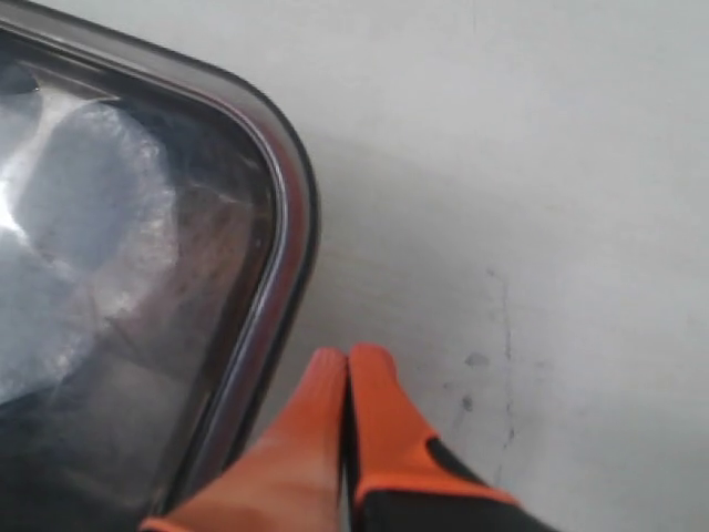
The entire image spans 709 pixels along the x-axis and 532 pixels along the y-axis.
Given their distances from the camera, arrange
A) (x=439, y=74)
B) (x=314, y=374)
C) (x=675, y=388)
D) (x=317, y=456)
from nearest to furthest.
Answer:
(x=317, y=456)
(x=314, y=374)
(x=675, y=388)
(x=439, y=74)

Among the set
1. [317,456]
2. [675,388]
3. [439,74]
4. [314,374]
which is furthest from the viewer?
[439,74]

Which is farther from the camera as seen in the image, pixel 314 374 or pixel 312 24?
pixel 312 24

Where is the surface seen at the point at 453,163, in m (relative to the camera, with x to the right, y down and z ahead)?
(0.039, -0.030, 0.209)

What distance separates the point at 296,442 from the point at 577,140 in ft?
0.56

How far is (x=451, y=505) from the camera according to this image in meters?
0.06

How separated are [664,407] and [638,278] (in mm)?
44

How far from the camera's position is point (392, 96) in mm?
216

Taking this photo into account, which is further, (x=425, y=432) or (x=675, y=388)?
(x=675, y=388)

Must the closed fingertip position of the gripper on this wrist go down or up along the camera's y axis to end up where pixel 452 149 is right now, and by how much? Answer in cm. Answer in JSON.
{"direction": "up", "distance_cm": 6.8}

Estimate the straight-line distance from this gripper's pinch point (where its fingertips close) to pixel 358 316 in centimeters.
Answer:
8.4

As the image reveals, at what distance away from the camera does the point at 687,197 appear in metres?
0.20

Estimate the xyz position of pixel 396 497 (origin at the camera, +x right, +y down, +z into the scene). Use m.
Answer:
(0.005, 0.030, 0.066)

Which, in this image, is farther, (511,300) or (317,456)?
(511,300)

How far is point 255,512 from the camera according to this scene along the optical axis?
0.201ft

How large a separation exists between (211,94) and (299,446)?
0.363 feet

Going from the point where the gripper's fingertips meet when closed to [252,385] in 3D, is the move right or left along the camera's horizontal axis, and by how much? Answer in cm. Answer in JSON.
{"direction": "left", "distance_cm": 2.5}

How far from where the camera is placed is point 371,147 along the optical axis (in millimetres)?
214

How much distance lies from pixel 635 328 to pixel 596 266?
0.97 inches

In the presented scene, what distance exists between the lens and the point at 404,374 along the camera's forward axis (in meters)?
0.20

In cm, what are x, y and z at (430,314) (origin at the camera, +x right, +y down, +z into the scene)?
(2.9, 2.6, 20.1)

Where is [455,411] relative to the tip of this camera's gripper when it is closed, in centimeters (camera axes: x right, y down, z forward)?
(3.7, 2.8, 7.4)

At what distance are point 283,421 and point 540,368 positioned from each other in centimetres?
13.4

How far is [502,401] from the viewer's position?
0.19 m

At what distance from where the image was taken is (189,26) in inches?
9.09

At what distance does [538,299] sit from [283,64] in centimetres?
13.6

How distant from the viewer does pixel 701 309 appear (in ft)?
0.63
